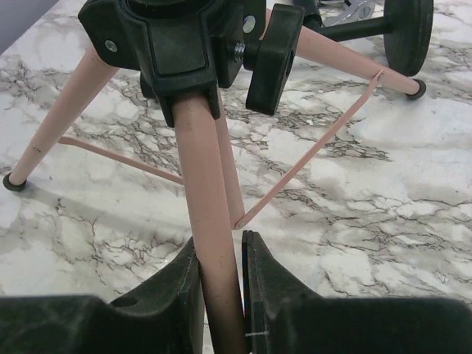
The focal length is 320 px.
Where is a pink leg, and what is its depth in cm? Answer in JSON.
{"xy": [196, 135], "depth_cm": 10.4}
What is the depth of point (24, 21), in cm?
52.2
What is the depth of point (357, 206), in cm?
29.6
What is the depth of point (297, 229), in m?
0.29
